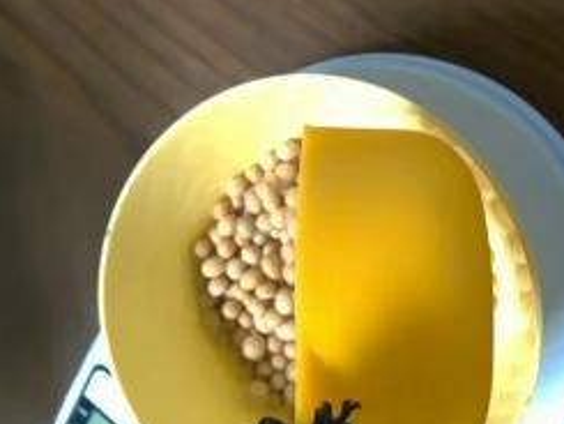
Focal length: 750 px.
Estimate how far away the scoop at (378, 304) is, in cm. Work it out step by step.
Physical size ~ 3.1 cm
Edges: (297, 304), (492, 306)
Apparent size = sqrt((492 - 297)**2 + (306 - 304)**2) = 195 px
Depth = focal length * physical size / apparent size = 750 * 3.1 / 195 = 11.9 cm
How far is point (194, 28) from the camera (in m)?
0.287
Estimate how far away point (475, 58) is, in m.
0.249
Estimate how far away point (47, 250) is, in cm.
31.7
